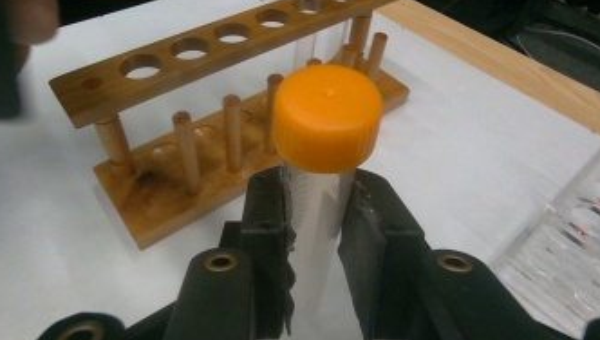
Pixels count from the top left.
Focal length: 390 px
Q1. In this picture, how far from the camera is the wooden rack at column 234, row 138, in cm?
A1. Approximately 23.0 cm.

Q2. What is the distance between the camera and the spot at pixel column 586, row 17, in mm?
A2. The spot at pixel column 586, row 17 sits about 1834 mm away.

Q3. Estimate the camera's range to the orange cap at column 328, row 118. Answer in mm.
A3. I'd say 58 mm.

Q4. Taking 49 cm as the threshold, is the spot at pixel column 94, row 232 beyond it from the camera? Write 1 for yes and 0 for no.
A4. 0

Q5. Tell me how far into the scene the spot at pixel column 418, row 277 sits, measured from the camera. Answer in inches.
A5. It's about 2.9 in away.

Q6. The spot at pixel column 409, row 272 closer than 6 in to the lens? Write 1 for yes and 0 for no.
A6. 1

